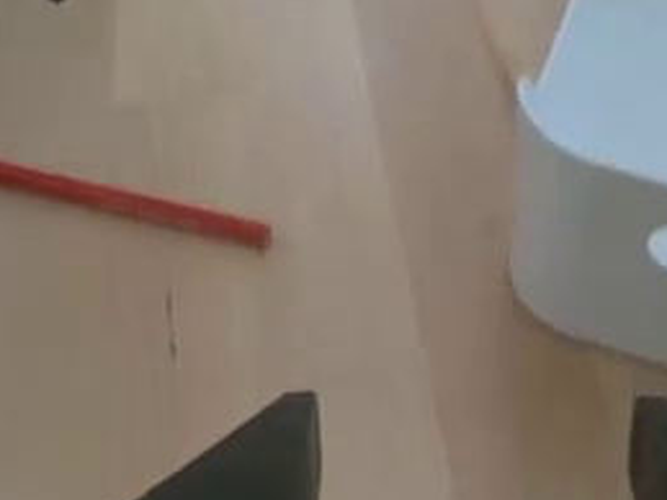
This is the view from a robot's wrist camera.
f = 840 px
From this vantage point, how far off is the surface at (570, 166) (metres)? About 0.188 metres.
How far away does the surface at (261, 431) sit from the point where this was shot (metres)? About 0.095 metres from the camera.
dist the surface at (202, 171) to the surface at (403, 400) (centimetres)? Roughly 11.1 centimetres.
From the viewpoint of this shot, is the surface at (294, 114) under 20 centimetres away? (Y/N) N
